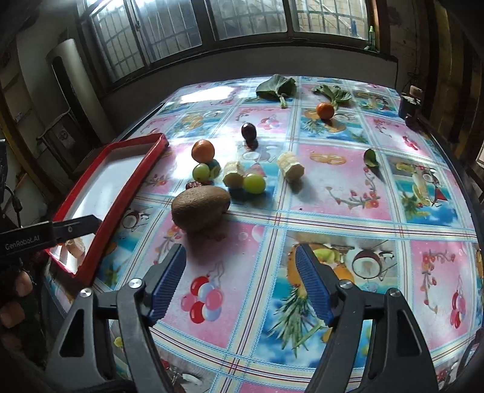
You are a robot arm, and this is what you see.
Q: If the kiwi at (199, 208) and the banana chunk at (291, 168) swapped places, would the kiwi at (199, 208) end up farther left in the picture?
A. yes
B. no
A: B
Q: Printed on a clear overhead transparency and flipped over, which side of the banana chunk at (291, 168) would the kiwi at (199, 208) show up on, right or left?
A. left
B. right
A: B
